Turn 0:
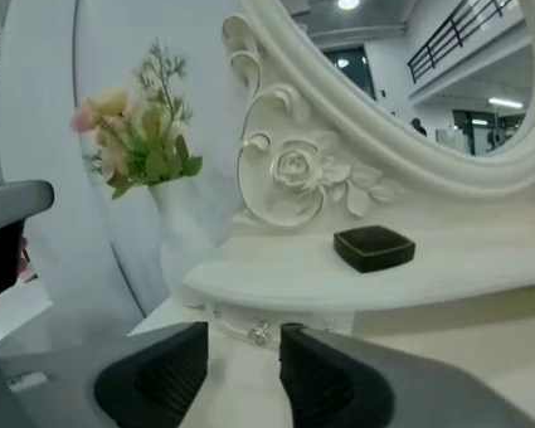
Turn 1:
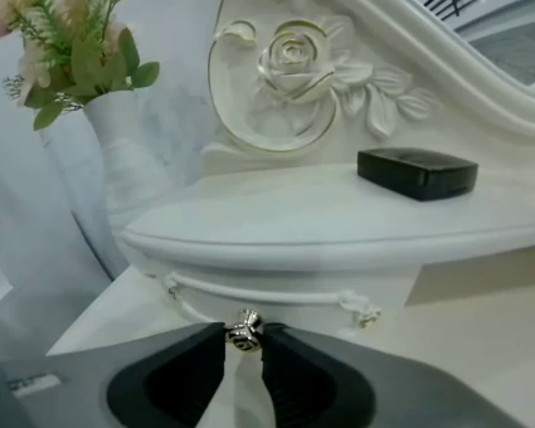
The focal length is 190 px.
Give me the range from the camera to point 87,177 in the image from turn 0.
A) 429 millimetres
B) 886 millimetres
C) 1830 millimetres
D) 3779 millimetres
A
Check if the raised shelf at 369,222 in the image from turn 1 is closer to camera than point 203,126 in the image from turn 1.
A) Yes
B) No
A
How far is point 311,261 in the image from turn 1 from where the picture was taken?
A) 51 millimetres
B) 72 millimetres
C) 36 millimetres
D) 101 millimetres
B
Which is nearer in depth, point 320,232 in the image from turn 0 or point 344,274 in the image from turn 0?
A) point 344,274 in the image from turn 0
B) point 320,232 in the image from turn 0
A
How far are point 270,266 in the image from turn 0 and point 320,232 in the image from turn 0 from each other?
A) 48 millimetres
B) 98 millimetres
B
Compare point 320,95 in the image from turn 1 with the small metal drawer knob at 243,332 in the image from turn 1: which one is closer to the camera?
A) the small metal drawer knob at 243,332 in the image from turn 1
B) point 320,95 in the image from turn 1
A
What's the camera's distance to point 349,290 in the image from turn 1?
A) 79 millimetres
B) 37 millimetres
A
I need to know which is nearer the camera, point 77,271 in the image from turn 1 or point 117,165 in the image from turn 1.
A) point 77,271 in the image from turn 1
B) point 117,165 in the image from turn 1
B
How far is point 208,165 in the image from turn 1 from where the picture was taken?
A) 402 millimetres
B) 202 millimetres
B
